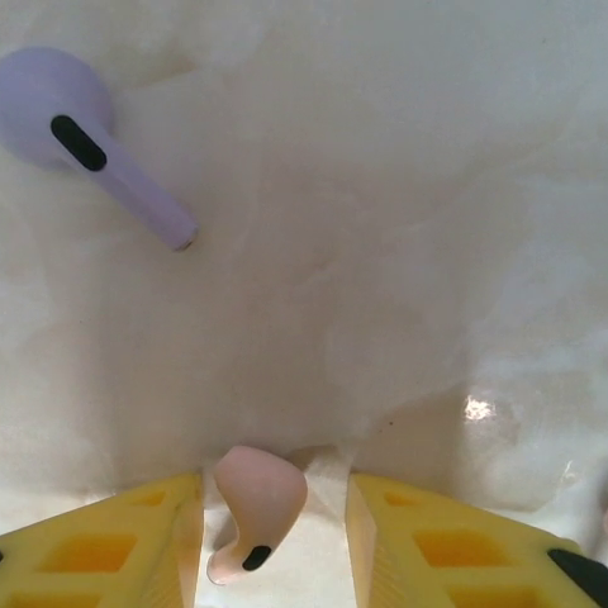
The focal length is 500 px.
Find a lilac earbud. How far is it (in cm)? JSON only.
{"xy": [76, 127], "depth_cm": 6.1}
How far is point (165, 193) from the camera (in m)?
0.072
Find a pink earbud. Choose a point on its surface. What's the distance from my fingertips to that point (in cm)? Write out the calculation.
Where the fingertips would meet: pixel (275, 497), depth ≈ 9.3 cm
Pink earbud: pixel (257, 498), depth ≈ 8.0 cm
Forward = object depth − fingertip depth = 8.0 − 9.3 = -1.3 cm
Right of the fingertips ≈ -0.3 cm
Down from the fingertips ≈ -0.5 cm
Total distance = √(forward² + right² + down²) = √((-1.3)² + (-0.3)² + (-0.5)²) = 1.4 cm
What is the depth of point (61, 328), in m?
0.085
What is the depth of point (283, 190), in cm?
7.4
